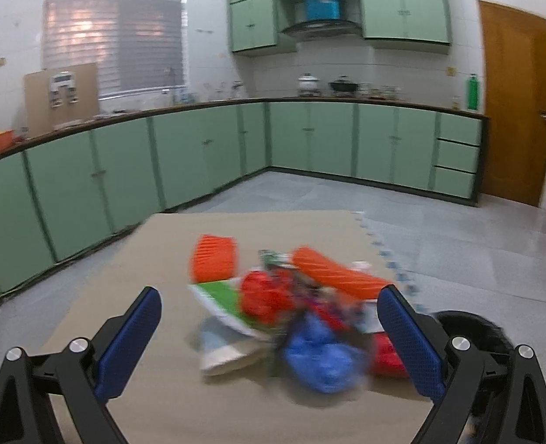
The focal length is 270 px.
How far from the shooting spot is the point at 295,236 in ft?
1.84

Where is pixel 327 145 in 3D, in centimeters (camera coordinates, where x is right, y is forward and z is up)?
(50.2, 237.1, 70.7)

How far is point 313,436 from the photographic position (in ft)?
0.65

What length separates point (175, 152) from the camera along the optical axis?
70.32 inches

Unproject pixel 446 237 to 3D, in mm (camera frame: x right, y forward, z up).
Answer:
(1101, 1437, -110)

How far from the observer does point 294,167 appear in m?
2.67

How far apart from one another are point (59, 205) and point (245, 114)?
1.76m

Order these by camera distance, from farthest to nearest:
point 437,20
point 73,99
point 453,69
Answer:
point 453,69
point 437,20
point 73,99

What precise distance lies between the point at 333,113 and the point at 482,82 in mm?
1578

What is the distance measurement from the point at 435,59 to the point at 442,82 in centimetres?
23.6

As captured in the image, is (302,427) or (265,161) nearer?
(302,427)

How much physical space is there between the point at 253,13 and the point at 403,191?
237.9 cm

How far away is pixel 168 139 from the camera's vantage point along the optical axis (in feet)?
5.60

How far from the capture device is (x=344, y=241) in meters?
0.53

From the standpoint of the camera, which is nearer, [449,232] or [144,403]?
[144,403]

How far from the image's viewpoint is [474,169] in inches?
66.58

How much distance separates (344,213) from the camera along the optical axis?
0.64 meters

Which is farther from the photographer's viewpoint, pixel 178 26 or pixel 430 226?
pixel 178 26

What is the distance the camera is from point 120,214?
1534 millimetres

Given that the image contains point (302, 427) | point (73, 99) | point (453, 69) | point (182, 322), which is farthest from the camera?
point (453, 69)

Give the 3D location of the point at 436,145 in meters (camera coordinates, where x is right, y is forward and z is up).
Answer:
(1.333, 1.813, 0.603)

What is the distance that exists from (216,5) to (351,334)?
3.24 metres

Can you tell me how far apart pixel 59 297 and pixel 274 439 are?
54.78 inches
